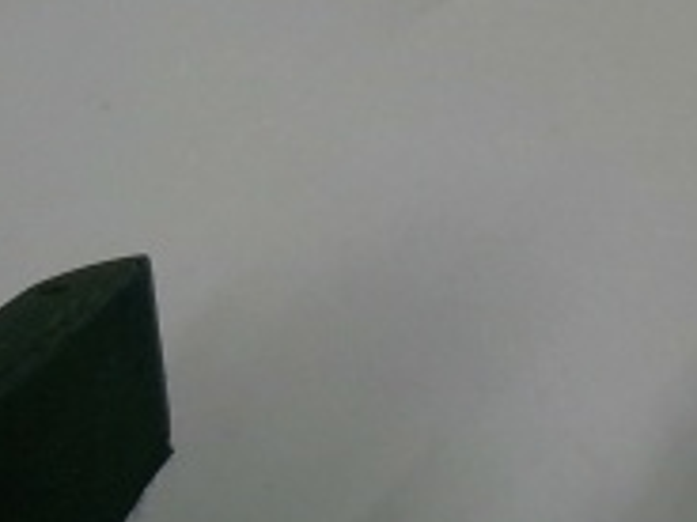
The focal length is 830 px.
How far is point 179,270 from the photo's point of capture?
167 millimetres

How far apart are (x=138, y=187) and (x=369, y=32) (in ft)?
0.24

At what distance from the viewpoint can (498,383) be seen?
151 mm

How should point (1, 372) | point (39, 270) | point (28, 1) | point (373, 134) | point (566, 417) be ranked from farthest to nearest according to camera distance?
point (28, 1) → point (373, 134) → point (39, 270) → point (566, 417) → point (1, 372)

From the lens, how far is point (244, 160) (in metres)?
0.18

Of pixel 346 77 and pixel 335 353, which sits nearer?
pixel 335 353

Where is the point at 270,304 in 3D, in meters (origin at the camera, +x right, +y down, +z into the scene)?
(-0.014, 0.008, 0.162)

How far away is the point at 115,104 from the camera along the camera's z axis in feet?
0.64

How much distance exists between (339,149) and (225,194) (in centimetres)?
2.7

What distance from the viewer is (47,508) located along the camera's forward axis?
3.02 inches

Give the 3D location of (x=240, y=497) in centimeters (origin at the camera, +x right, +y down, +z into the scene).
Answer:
(-1.7, 3.8, 14.0)

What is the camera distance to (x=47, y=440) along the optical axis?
3.00 inches

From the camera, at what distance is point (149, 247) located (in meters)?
0.17

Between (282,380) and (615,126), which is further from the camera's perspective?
(615,126)

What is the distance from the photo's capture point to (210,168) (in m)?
0.18

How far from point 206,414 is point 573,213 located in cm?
8.6

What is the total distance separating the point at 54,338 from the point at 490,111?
0.451 ft

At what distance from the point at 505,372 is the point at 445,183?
0.157ft

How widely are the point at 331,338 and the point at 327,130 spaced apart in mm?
55

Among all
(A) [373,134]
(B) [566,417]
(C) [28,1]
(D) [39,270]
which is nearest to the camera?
(B) [566,417]

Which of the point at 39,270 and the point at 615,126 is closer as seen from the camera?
the point at 39,270

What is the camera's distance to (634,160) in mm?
184

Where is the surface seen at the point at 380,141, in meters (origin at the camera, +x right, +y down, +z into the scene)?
(0.008, -0.027, 0.188)
